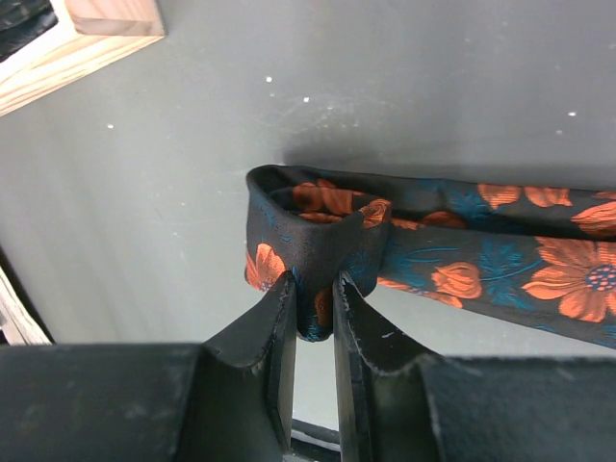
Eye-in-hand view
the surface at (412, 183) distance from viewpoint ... 0.155 meters
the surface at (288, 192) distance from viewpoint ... 0.162 meters
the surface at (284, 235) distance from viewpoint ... 0.129 meters
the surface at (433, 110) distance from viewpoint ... 0.144 meters
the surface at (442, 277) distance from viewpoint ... 0.159 meters
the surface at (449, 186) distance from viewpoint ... 0.148 meters
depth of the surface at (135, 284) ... 0.306 meters
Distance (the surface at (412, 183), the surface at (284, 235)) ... 0.061 meters
